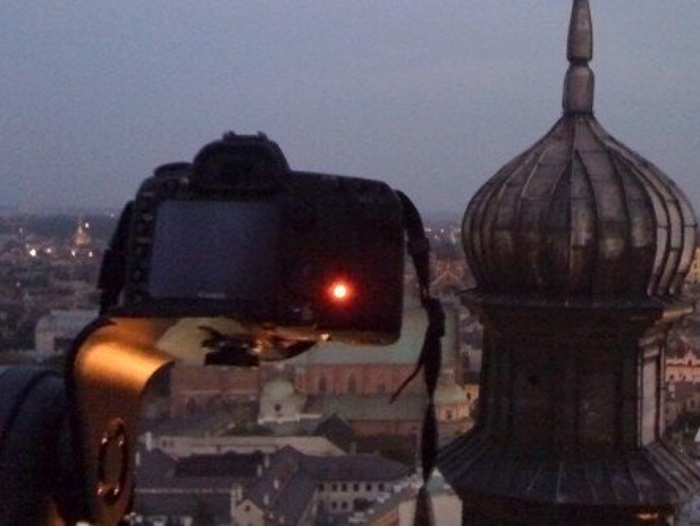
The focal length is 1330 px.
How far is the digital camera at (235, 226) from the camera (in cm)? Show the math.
Opposite edges: (121, 218), (405, 250)
Real span ≈ 19.0 cm
Apparent span = √((405 - 121)² + (250 - 218)²) = 286 px
Depth = focal length · real span / apparent span = 1330 · 19.0 / 286 = 88.4 cm
